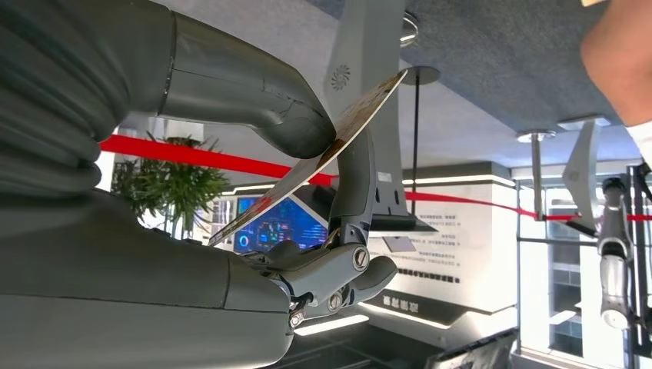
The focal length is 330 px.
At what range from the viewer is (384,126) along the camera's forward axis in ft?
3.629

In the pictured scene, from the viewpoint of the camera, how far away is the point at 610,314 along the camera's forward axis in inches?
53.19

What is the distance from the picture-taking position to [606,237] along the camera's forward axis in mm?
1401

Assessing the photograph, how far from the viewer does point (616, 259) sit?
136.7 cm

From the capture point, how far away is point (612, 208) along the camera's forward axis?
56.31 inches

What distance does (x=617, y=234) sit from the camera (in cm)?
138.2

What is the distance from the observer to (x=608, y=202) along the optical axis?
4.764ft

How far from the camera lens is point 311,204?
1000 millimetres
